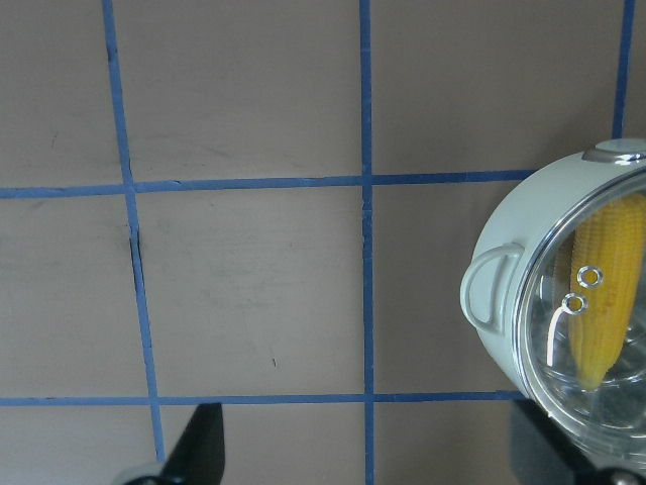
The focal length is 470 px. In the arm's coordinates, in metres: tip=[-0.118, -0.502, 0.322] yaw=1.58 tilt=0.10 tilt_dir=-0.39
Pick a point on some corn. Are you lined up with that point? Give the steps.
Corn: at (609, 239)
Going straight down, the gripper lands at: (350, 237)
Gap right in the picture ≈ 0.208 m
Gap up in the picture ≈ 0.014 m
Picture right, in the arm's axes = (cos(yaw), sin(yaw)) = (cos(1.58), sin(1.58)) = (-0.009, 1.000)
Picture up, in the arm's axes = (-sin(yaw), cos(yaw)) = (-1.000, -0.009)
Move = gap right · picture right + gap up · picture up = 0.208 · (-0.009, 1.000) + 0.014 · (-1.000, -0.009) = (-0.016, 0.208) m
Goal = tip + move = (-0.118, -0.502) + (-0.016, 0.208) = (-0.134, -0.294) m
Length of the move = √((-0.016)² + 0.208²) = 0.209 m
Lined up (within 0.02 m)? 0.209 ≥ 0.02, so no
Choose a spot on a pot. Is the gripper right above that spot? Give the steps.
Pot: at (552, 292)
Going straight down, the gripper lands at: (350, 237)
Gap right in the picture ≈ 0.181 m
Gap up in the picture ≈ -0.040 m
Picture right, in the arm's axes = (cos(yaw), sin(yaw)) = (cos(1.58), sin(1.58)) = (-0.009, 1.000)
Picture up, in the arm's axes = (-sin(yaw), cos(yaw)) = (-1.000, -0.009)
Move = gap right · picture right + gap up · picture up = 0.181 · (-0.009, 1.000) + (-0.040) · (-1.000, -0.009) = (0.038, 0.181) m
Goal = tip + move = (-0.118, -0.502) + (0.038, 0.181) = (-0.080, -0.321) m
Length of the move = √(0.038² + 0.181²) = 0.185 m
Lined up (within 0.02 m)? 0.185 ≥ 0.02, so no
